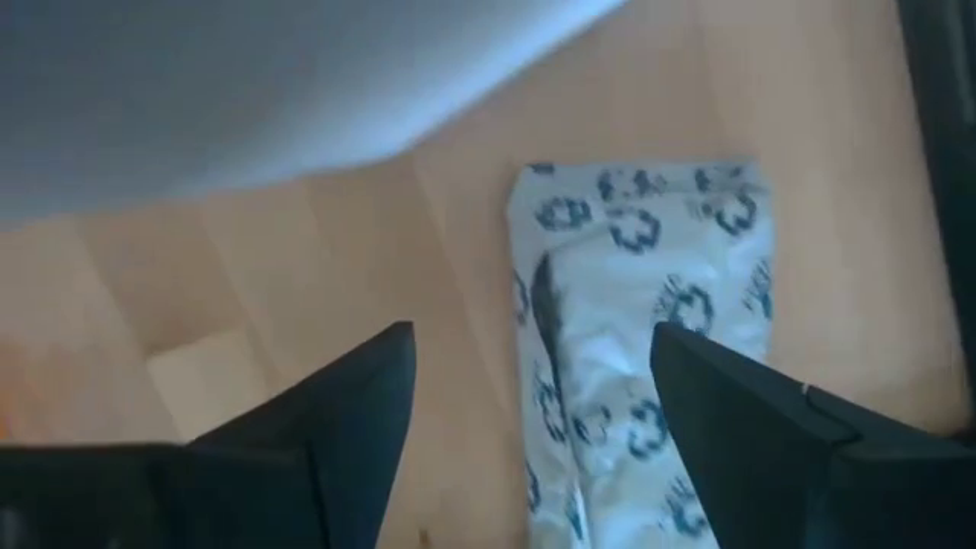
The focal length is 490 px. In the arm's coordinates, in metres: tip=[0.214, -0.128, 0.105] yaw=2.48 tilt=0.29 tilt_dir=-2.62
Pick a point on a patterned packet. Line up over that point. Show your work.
Patterned packet: at (642, 237)
Where the gripper would land: (484, 294)
Offset right in the picture ~ 0.055 m
Offset up in the picture ~ 0.025 m
Picture right, in the arm's axes = (cos(yaw), sin(yaw)) = (cos(2.48), sin(2.48)) = (-0.789, 0.614)
Picture up, in the arm's axes = (-sin(yaw), cos(yaw)) = (-0.614, -0.789)
Move = offset right * picture right + offset up * picture up = 0.055 * (-0.789, 0.614) + 0.025 * (-0.614, -0.789) = (-0.059, 0.014) m
New position = tip + move = (0.214, -0.128) + (-0.059, 0.014) = (0.155, -0.114) m
Distance to move = sqrt((-0.059)**2 + 0.014**2) = 0.061 m
Lined up before moving (within 0.02 m)? 0.061 >= 0.02, so no
